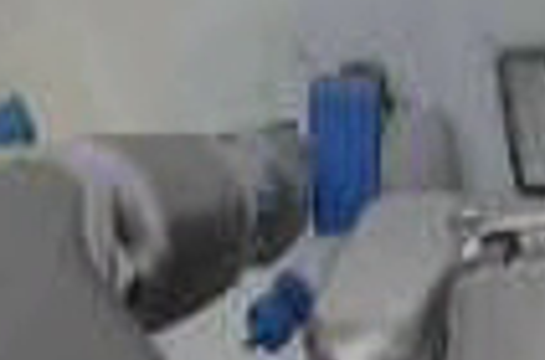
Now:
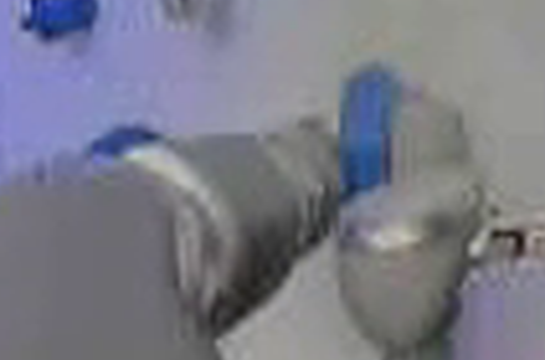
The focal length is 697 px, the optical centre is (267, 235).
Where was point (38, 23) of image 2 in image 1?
[259, 337]
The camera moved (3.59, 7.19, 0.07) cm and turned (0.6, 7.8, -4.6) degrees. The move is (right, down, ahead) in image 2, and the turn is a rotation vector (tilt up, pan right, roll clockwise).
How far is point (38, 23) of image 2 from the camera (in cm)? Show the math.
Same point in image 1: (259, 337)
Lens distortion: too large to triangulate
Estimated depth ≈ 18.9 cm
